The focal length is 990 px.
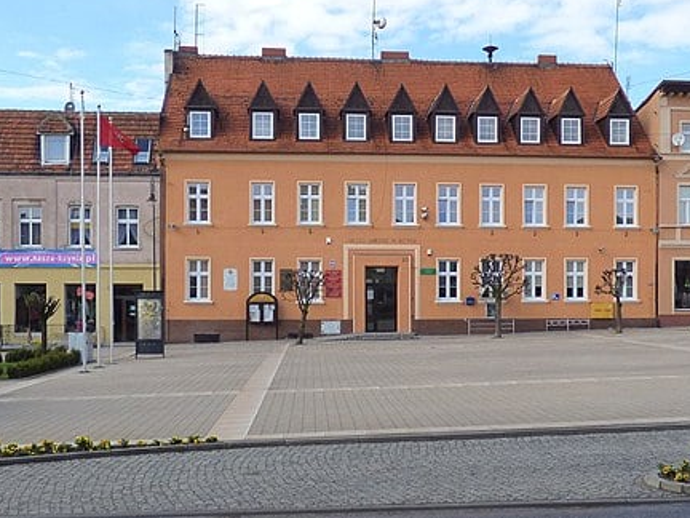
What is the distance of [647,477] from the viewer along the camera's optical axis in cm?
941

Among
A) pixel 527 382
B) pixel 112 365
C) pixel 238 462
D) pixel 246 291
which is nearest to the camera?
pixel 238 462

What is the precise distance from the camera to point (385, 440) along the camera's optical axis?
12436 millimetres

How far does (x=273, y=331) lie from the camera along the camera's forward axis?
42.0 metres

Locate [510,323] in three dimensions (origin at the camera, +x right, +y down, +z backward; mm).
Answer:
(7147, 2801, -42344)

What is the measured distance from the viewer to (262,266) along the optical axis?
140ft

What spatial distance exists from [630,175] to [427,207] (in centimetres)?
931

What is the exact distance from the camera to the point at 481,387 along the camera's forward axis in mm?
18852

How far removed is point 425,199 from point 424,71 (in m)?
7.23

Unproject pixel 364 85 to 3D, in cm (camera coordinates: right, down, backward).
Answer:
(93, -804, -4552)

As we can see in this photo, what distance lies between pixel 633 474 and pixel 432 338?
100ft

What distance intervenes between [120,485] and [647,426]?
670 cm

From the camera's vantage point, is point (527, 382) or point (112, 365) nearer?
point (527, 382)

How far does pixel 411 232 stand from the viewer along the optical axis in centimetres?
4290

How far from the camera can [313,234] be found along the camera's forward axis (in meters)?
42.6

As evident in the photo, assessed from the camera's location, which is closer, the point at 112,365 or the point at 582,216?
the point at 112,365

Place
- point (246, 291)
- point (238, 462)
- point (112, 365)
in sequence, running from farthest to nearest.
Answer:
point (246, 291)
point (112, 365)
point (238, 462)

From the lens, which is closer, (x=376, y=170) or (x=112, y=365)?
(x=112, y=365)

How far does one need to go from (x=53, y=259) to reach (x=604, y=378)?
2910 centimetres

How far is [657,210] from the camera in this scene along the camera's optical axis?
43.2 metres

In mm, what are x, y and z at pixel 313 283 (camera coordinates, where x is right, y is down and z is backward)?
(-1192, 957, -38791)

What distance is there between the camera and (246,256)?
4241 cm

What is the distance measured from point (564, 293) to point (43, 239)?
2256 centimetres
